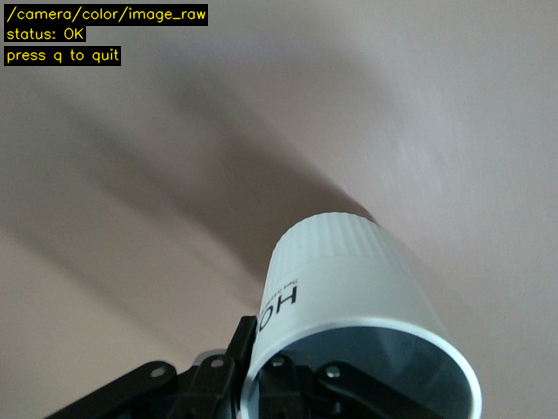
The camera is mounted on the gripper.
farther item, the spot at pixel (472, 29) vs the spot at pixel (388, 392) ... spot at pixel (472, 29)
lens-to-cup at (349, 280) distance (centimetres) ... 12
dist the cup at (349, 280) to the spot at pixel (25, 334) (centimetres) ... 30
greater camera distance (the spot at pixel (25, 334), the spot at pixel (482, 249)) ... spot at pixel (25, 334)
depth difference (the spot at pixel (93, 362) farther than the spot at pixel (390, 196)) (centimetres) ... 8
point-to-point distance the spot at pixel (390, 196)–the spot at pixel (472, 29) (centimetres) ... 10
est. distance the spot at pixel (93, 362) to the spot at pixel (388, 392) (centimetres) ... 28
